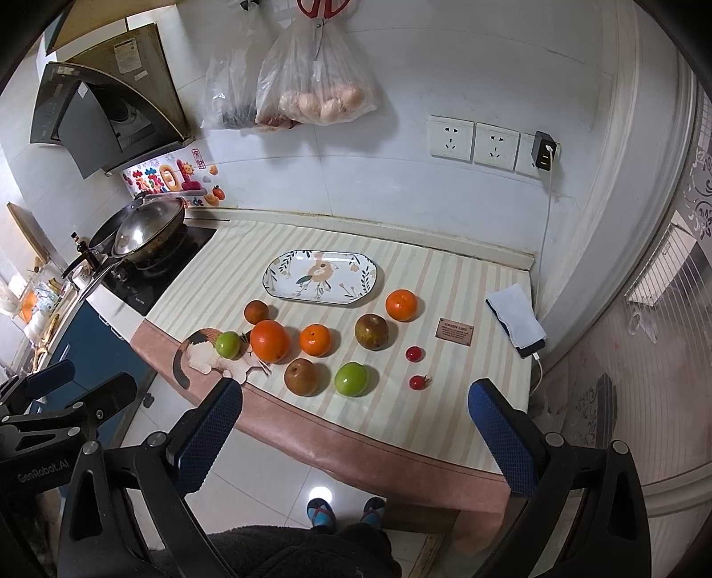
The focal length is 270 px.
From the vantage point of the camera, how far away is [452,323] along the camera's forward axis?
552 millimetres

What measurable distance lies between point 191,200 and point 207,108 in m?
0.621

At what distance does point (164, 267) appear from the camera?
77.9 centimetres

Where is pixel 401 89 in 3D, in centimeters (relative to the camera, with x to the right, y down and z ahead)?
(9.1, -41.3, 40.9)

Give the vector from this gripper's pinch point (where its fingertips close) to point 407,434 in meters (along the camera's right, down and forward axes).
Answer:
(0.089, 0.189, 0.296)

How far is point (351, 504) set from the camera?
3.136 ft

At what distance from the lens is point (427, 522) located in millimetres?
719

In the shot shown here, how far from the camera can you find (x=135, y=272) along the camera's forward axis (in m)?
0.826

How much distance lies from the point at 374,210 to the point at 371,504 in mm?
1115

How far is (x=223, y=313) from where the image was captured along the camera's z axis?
644 mm

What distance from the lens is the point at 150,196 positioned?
3.269 ft

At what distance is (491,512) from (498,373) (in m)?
0.265

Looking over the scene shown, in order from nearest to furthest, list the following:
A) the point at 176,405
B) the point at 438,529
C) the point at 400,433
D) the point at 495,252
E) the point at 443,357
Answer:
the point at 400,433, the point at 443,357, the point at 495,252, the point at 438,529, the point at 176,405

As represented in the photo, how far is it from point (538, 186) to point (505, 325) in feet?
1.008

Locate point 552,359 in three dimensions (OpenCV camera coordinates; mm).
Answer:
(535, 155, 590)

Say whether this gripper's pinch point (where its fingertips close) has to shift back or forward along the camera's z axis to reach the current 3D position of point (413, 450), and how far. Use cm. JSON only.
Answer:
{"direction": "forward", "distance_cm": 27.8}

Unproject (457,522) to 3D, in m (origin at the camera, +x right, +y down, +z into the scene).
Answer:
(0.368, 0.789, 0.699)

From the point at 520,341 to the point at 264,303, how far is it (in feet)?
1.928

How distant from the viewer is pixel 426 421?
435 mm

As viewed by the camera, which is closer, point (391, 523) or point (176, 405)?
point (391, 523)

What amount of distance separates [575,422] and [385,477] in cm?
49.6

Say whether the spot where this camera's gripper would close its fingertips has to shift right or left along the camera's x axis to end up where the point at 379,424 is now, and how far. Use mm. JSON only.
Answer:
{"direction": "right", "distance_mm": 42}

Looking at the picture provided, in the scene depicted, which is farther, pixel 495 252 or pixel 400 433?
pixel 495 252

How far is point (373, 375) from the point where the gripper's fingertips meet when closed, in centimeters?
39.0

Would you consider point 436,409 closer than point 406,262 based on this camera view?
Yes

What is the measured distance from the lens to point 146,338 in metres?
0.622

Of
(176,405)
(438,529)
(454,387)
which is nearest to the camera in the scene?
(454,387)
